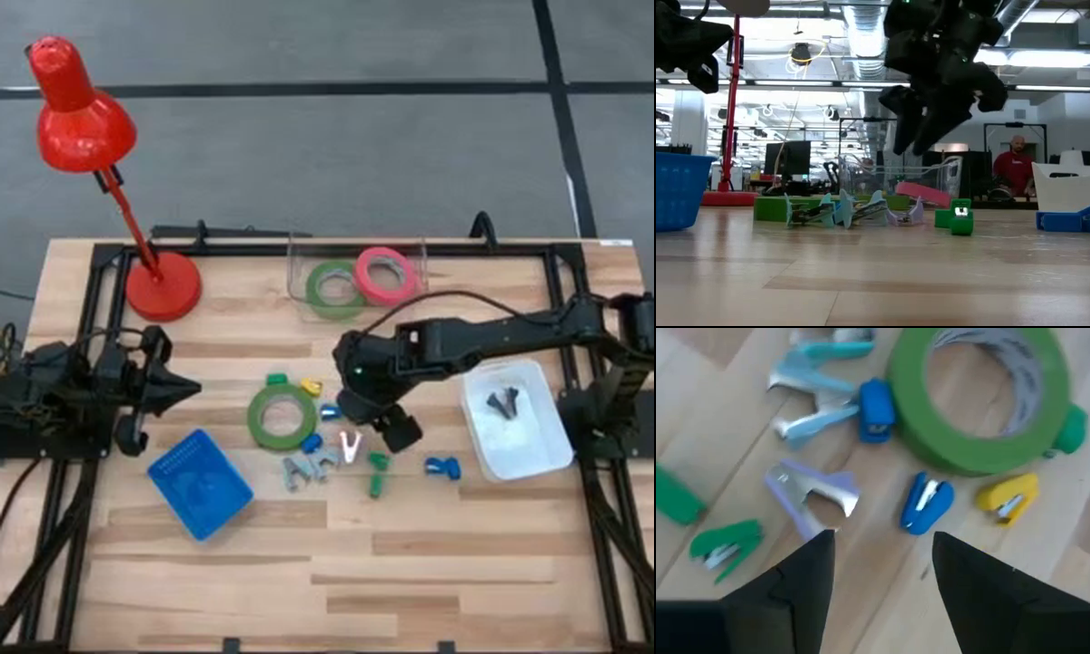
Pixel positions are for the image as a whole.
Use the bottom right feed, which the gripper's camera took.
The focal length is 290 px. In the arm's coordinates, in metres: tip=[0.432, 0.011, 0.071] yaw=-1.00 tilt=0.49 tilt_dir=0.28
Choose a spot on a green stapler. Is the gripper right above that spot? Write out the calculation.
Green stapler: at (727, 545)
Going straight down, the gripper lands at: (855, 535)
Offset right in the image ≈ -0.075 m
Offset up in the image ≈ -0.005 m
Image right, in the arm's axes = (cos(yaw), sin(yaw)) = (cos(-1.00), sin(-1.00)) = (0.540, -0.841)
Image up, in the arm's axes = (-sin(yaw), cos(yaw)) = (0.841, 0.540)
Move = offset right · image right + offset up · image up = -0.075 · (0.540, -0.841) + (-0.005) · (0.841, 0.540) = (-0.045, 0.060) m
Target = tip + move = (0.432, 0.011) + (-0.045, 0.060) = (0.387, 0.071) m
Length of the move = √((-0.045)² + 0.060²) = 0.075 m
Lined up (within 0.02 m)? 0.075 ≥ 0.02, so no
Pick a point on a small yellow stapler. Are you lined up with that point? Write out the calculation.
Small yellow stapler: at (1008, 497)
Going straight down, the gripper lands at: (855, 535)
Offset right in the image ≈ 0.096 m
Offset up in the image ≈ 0.024 m
Image right, in the arm's axes = (cos(yaw), sin(yaw)) = (cos(-1.00), sin(-1.00)) = (0.540, -0.841)
Image up, in the arm's axes = (-sin(yaw), cos(yaw)) = (0.841, 0.540)
Move = offset right · image right + offset up · image up = 0.096 · (0.540, -0.841) + 0.024 · (0.841, 0.540) = (0.072, -0.068) m
Target = tip + move = (0.432, 0.011) + (0.072, -0.068) = (0.504, -0.057) m
Length of the move = √(0.072² + (-0.068)²) = 0.099 m
Lined up (within 0.02 m)? 0.099 ≥ 0.02, so no
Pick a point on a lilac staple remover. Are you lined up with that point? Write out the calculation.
Lilac staple remover: at (793, 491)
Going straight down, the gripper lands at: (855, 535)
Offset right in the image ≈ -0.038 m
Offset up in the image ≈ 0.026 m
Image right, in the arm's axes = (cos(yaw), sin(yaw)) = (cos(-1.00), sin(-1.00)) = (0.540, -0.841)
Image up, in the arm's axes = (-sin(yaw), cos(yaw)) = (0.841, 0.540)
Move = offset right · image right + offset up · image up = -0.038 · (0.540, -0.841) + 0.026 · (0.841, 0.540) = (0.001, 0.046) m
Target = tip + move = (0.432, 0.011) + (0.001, 0.046) = (0.433, 0.057) m
Length of the move = √(0.001² + 0.046²) = 0.046 m
Lined up (within 0.02 m)? 0.046 ≥ 0.02, so no
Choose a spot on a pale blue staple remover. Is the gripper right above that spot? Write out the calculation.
Pale blue staple remover: at (819, 404)
Going straight down, the gripper lands at: (855, 535)
Offset right in the image ≈ -0.024 m
Offset up in the image ≈ 0.079 m
Image right, in the arm's axes = (cos(yaw), sin(yaw)) = (cos(-1.00), sin(-1.00)) = (0.540, -0.841)
Image up, in the arm's axes = (-sin(yaw), cos(yaw)) = (0.841, 0.540)
Move = offset right · image right + offset up · image up = -0.024 · (0.540, -0.841) + 0.079 · (0.841, 0.540) = (0.053, 0.063) m
Target = tip + move = (0.432, 0.011) + (0.053, 0.063) = (0.485, 0.074) m
Length of the move = √(0.053² + 0.063²) = 0.082 m
Lined up (within 0.02 m)? 0.082 ≥ 0.02, so no
